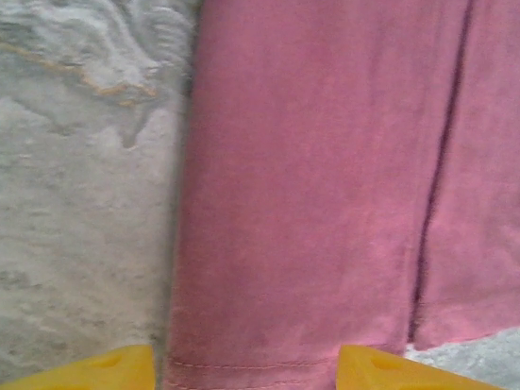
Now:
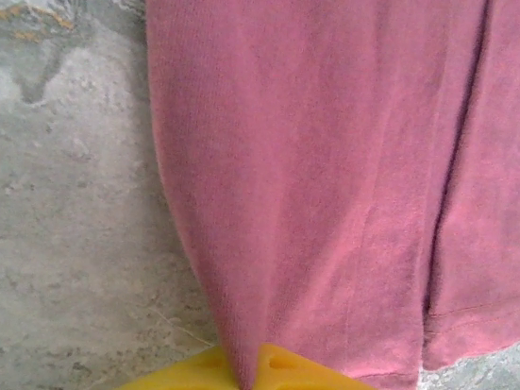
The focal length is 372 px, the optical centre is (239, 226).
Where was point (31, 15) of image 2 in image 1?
[128, 89]
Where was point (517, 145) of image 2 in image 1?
[495, 161]
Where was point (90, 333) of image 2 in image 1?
[162, 312]
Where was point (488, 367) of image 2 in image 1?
[479, 355]
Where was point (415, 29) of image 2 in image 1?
[402, 74]
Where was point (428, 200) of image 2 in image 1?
[418, 209]
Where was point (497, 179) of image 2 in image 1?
[478, 191]
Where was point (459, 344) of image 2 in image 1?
[445, 329]
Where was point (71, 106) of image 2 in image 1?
[153, 148]
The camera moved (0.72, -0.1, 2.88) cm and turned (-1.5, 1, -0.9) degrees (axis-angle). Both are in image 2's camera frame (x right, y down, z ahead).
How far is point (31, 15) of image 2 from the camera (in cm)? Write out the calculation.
Same point in image 1: (128, 89)
Lens distortion: small
Corrected for the turn = (128, 89) rotated by (1.5, -1, 0.9) degrees = (122, 75)
Parallax in x = 122 - 31 = 91 px
Pixels from centre = 122 - 239 = -117 px
Depth = (focal length * move right - pixels from centre * move ahead) / parallax = (372 * 0.72 - (-117) * 2.88) / 91 = (267.84 - (-336.96)) / 91 = 604.8 / 91 = 6.6 cm
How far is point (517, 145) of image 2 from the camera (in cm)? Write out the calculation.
Same point in image 1: (495, 161)
Lens distortion: small
Corrected for the turn = (495, 161) rotated by (1.5, -1, 0.9) degrees = (488, 156)
Parallax in x = 488 - 517 = -29 px
Pixels from centre = 488 - 239 = 249 px
Depth = (focal length * move right - pixels from centre * move ahead) / parallax = (372 * 0.72 - 249 * 2.88) / (-29) = (267.84 - 717.12) / (-29) = -449.28 / (-29) = 15.5 cm
